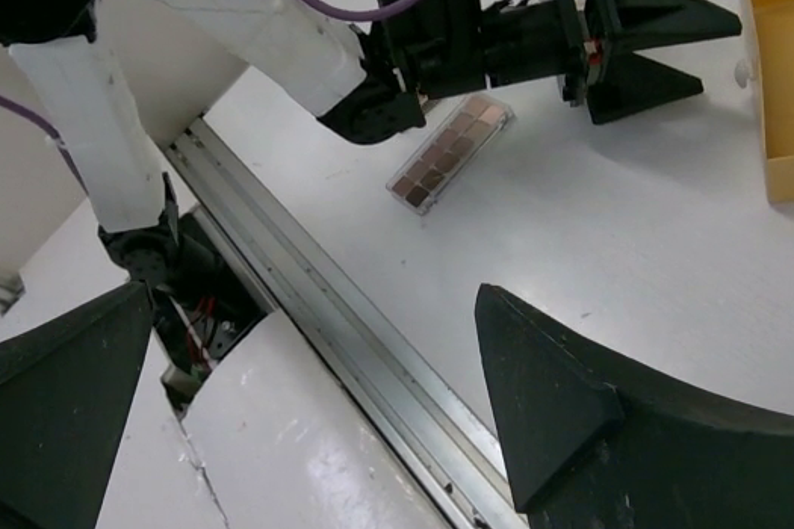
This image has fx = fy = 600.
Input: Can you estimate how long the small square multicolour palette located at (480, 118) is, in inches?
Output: Approx. 5.1 in
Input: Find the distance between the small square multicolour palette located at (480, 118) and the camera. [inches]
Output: Approx. 22.0 in
